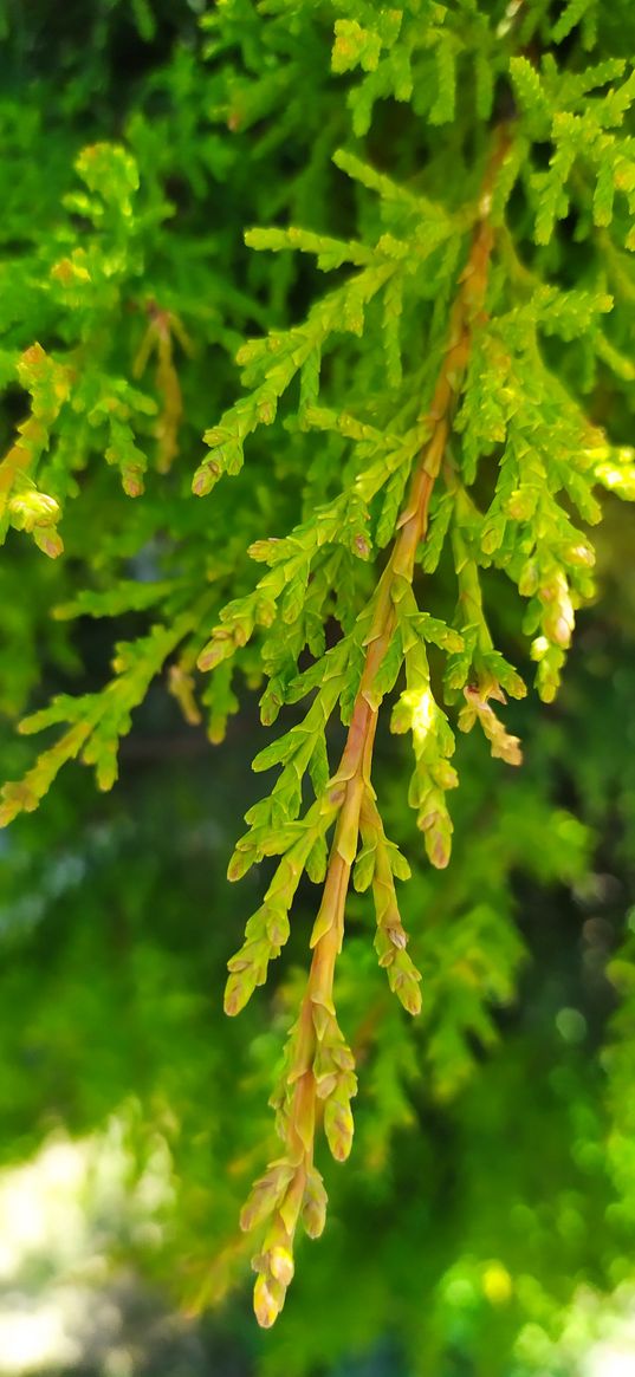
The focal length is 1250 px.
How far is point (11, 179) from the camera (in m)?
0.154
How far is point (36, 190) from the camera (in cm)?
15.3
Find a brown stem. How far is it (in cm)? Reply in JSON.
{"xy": [387, 619], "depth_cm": 10.9}
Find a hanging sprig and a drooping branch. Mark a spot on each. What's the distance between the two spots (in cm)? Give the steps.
Hanging sprig: at (352, 820), depth ≈ 10.1 cm
Drooping branch: at (357, 809), depth ≈ 10.2 cm
Offset in the image plane ≈ 0.1 cm
Depth offset = 10.2 - 10.1 = 0.1 cm
Straight-line distance = √(offset in the image plane² + depth offset²) = √(0.1² + 0.1²) = 0.1 cm
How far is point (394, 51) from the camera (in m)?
0.121
